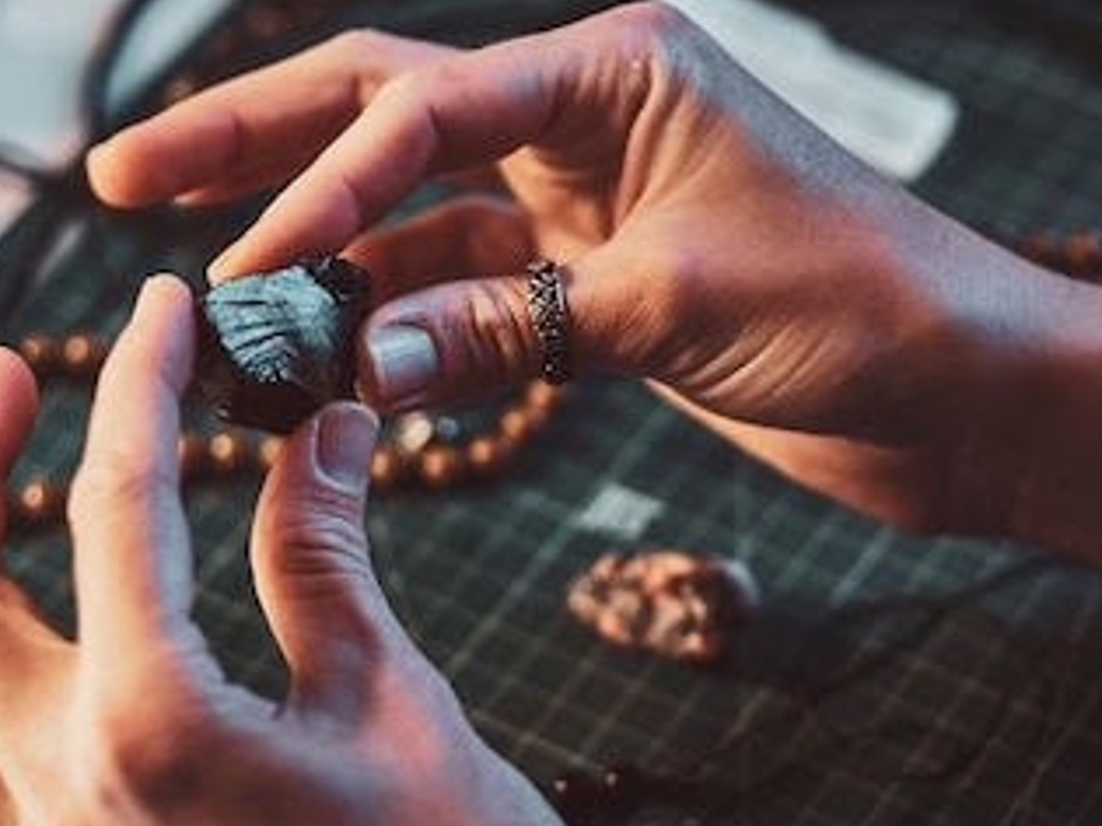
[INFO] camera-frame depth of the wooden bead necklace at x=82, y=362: 0.863 metres
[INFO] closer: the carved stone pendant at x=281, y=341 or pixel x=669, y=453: the carved stone pendant at x=281, y=341
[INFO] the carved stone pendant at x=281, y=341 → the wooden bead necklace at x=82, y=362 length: 0.153 metres
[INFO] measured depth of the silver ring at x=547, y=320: 0.748 metres
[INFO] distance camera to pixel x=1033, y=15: 0.948 metres
